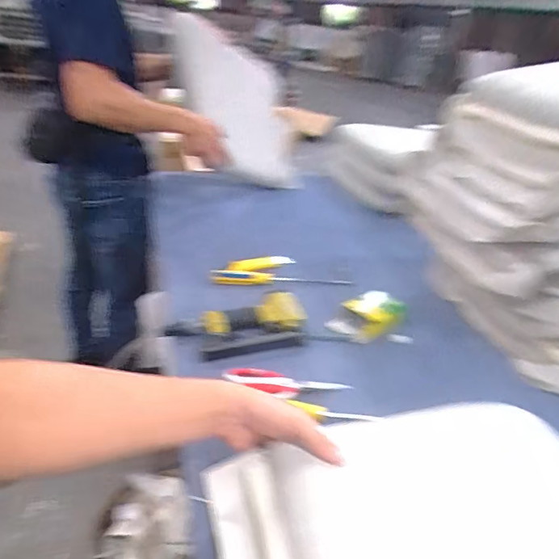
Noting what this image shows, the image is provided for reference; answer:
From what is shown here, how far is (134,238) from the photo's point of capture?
4.561 ft

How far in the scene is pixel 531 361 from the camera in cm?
84.3

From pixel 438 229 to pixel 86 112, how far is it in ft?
2.83

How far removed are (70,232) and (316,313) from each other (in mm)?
896

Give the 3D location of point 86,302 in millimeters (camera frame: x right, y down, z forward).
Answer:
(-690, 82, 1624)

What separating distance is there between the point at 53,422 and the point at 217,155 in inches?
39.51

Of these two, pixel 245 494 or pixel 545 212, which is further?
pixel 545 212

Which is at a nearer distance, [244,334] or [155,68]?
[244,334]

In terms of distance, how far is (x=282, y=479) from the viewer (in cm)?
50.8

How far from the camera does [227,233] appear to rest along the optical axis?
1.37 metres

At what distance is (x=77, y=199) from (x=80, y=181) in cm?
6.3

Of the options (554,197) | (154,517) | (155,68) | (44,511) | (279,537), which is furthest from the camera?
(155,68)

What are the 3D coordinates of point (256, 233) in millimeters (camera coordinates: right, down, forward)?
(-68, -134, 1332)

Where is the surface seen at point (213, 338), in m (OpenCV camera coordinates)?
(-0.118, 0.105, 0.810)

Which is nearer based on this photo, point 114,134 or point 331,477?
point 331,477

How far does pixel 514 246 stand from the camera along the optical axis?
0.75m

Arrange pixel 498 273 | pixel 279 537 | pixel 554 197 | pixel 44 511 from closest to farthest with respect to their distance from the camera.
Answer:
pixel 279 537, pixel 554 197, pixel 498 273, pixel 44 511

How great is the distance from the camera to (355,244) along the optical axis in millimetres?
1307

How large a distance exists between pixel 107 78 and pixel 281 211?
553 millimetres

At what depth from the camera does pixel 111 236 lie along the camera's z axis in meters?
1.40

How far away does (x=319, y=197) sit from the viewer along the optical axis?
1.44m

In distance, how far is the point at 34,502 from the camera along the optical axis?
1.33m

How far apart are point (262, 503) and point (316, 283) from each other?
597 millimetres
